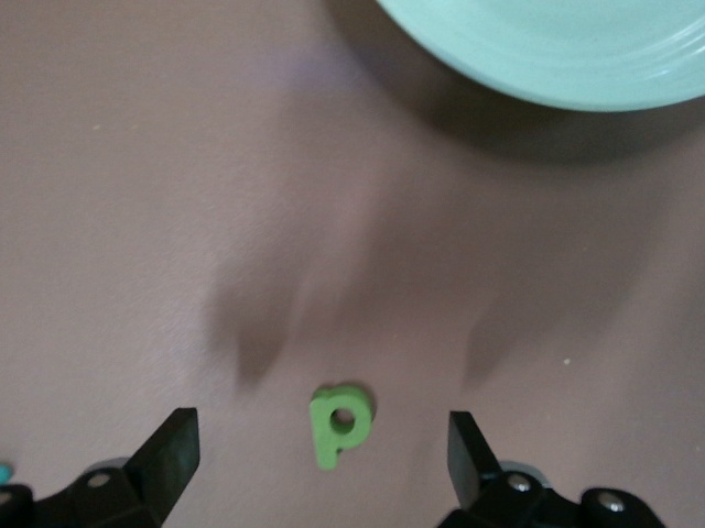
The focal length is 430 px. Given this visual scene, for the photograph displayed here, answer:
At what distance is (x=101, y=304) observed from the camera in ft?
0.559

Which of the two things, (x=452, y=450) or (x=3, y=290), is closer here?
(x=452, y=450)

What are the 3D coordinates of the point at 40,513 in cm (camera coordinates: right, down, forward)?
(-7.5, 5.9, 10.1)

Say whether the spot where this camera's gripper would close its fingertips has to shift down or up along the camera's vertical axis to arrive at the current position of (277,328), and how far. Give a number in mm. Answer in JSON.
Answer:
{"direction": "up", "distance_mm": 34}

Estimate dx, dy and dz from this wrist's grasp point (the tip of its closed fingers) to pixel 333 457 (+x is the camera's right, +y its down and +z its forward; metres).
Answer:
(0.002, 0.020, 0.013)

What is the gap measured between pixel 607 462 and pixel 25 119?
0.904 ft

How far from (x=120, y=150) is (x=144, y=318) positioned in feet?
0.218

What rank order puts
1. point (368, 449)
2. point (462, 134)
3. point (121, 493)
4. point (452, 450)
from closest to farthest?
point (121, 493)
point (452, 450)
point (462, 134)
point (368, 449)

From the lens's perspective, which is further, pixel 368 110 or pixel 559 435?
pixel 559 435

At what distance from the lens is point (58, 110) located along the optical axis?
15.8 centimetres

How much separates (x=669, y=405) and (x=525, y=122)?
0.136 metres

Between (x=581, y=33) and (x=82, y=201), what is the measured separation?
0.195 meters

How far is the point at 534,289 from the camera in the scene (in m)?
0.172

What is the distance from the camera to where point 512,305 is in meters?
0.173

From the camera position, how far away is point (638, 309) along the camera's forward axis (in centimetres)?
17.4

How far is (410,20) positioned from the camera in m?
0.131

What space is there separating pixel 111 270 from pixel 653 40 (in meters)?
0.219

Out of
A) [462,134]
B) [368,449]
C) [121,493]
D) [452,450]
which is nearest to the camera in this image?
[121,493]

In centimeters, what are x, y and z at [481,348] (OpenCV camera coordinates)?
(5.2, 3.4, 17.6)

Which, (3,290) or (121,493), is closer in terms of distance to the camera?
(121,493)

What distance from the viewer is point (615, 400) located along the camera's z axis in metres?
0.181

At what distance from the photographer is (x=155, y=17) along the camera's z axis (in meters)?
0.153

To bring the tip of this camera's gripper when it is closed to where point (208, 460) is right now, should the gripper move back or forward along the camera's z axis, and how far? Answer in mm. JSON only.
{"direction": "forward", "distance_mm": 19}

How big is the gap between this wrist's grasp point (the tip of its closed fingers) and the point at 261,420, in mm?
34

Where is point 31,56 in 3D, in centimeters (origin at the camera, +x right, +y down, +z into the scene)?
(-11.8, -7.6, 15.4)

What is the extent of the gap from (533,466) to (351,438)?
8.2 centimetres

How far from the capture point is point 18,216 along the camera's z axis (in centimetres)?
16.4
